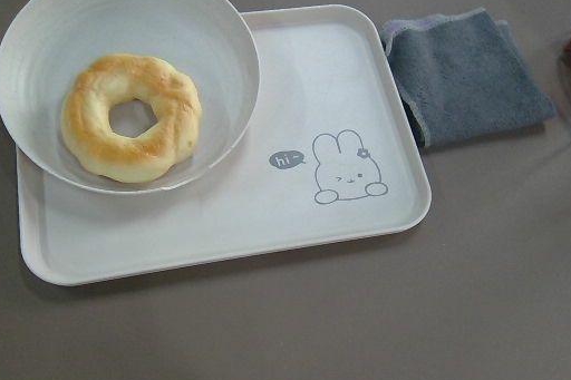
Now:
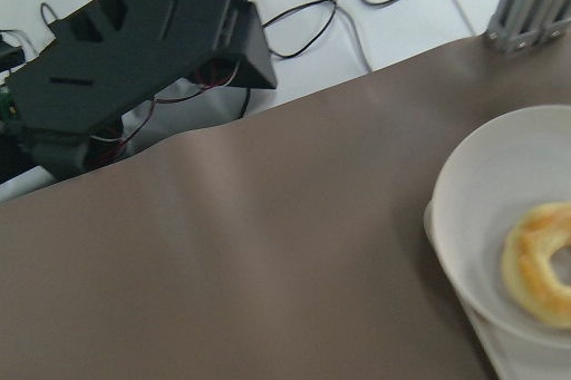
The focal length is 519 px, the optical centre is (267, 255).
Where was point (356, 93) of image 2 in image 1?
out of view
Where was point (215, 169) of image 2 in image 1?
out of view
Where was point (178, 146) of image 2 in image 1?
out of view
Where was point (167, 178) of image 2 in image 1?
out of view
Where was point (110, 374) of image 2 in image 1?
out of view
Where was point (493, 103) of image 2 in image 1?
out of view
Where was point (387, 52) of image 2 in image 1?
out of view
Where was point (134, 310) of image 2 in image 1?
out of view
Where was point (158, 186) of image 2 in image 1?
out of view
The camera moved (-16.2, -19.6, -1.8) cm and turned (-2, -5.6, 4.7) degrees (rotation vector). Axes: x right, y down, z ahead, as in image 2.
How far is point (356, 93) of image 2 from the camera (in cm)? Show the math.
Match in image 1: out of view, so can't triangulate
Depth: about 51.4 cm
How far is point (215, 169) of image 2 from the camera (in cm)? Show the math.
Match in image 1: out of view, so can't triangulate
Depth: about 49.8 cm
